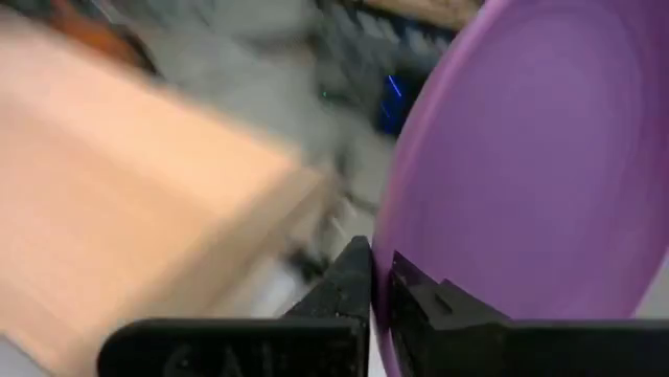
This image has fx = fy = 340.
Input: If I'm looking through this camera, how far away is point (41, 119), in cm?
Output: 25 cm.
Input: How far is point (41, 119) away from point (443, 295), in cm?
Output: 31 cm.
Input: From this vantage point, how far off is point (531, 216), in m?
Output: 0.14 m.
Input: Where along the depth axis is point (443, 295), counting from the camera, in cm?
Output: 7 cm.
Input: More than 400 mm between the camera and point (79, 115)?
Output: Nope.
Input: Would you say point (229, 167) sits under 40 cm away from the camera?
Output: Yep.
